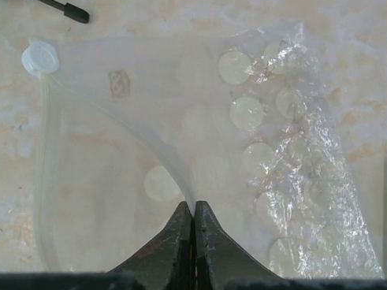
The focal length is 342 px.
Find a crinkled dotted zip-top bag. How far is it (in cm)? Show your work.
Pixel: (240, 111)
Edge pixels: (39, 170), (340, 149)
Apparent size = sqrt((340 - 39)^2 + (170 - 149)^2) = 302 px
True size: about 26.4 cm
Distance = focal length * true size / apparent size = 342 * 26.4 / 302 = 29.9 cm
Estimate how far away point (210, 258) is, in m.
0.09
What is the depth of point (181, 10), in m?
0.32
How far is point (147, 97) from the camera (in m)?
0.31
